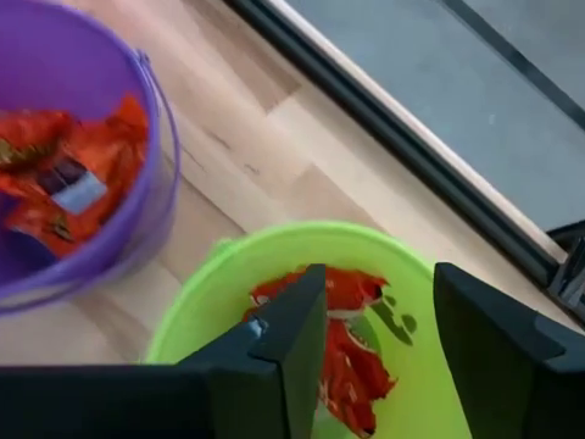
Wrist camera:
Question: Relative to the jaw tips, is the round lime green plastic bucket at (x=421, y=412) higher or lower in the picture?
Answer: lower

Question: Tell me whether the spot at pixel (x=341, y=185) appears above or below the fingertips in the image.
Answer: above

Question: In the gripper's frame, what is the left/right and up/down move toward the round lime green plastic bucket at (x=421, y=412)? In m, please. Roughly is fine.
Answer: right 0.03 metres, down 0.12 metres

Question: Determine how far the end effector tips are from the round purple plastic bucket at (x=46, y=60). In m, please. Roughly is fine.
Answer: approx. 0.23 metres

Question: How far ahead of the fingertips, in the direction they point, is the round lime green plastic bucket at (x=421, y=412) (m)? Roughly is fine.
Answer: approx. 0.07 metres

